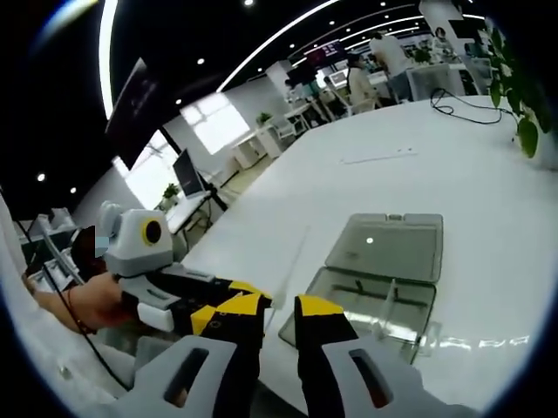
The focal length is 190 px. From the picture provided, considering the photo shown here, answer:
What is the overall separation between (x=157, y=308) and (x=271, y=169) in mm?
868

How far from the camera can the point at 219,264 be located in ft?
1.62

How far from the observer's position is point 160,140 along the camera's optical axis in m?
3.75

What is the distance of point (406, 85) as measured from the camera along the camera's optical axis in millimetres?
1291

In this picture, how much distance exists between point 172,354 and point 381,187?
16.75 inches

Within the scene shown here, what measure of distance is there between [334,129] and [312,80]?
2.82m

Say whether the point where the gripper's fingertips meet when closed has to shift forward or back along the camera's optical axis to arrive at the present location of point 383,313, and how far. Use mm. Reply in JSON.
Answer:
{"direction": "forward", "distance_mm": 51}

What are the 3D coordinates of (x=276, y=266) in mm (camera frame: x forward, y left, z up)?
(364, 6, -109)

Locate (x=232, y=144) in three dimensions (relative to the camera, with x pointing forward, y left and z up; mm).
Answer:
(4916, 1362, 1961)

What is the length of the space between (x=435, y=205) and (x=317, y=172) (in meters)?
0.40

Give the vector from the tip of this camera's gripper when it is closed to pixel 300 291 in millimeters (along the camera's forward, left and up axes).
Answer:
(161, -30, -68)

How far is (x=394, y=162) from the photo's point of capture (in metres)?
0.40

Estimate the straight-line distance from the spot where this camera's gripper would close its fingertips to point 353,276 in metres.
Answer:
0.13

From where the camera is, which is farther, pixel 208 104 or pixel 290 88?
pixel 208 104

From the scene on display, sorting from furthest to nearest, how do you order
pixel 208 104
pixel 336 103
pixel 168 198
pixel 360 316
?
pixel 208 104, pixel 336 103, pixel 168 198, pixel 360 316

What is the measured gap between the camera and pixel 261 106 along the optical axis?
531.3 centimetres

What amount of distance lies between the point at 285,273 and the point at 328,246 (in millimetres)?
96

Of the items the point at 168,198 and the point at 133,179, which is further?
the point at 133,179

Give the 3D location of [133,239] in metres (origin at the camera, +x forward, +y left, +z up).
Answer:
(0.129, 0.133, -0.023)

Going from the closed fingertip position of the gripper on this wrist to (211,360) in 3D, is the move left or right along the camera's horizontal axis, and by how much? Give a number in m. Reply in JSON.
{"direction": "left", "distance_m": 0.025}

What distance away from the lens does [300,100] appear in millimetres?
3671

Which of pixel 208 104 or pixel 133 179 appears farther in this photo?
pixel 208 104

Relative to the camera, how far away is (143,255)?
0.448 feet

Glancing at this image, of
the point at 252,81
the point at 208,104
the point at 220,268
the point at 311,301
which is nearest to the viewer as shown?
the point at 311,301

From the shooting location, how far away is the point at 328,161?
24.29 inches

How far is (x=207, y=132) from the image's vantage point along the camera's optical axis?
449.5cm

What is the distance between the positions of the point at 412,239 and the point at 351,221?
112 mm
